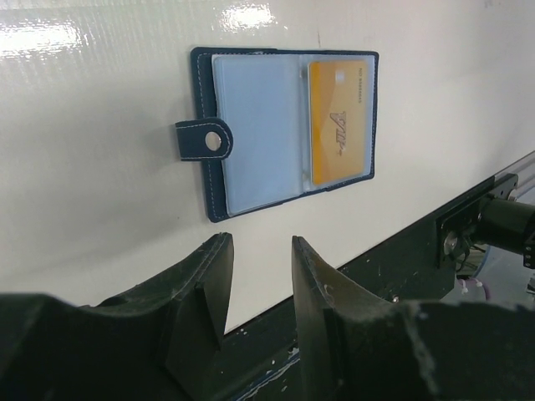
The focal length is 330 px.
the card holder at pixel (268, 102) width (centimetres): 10.1
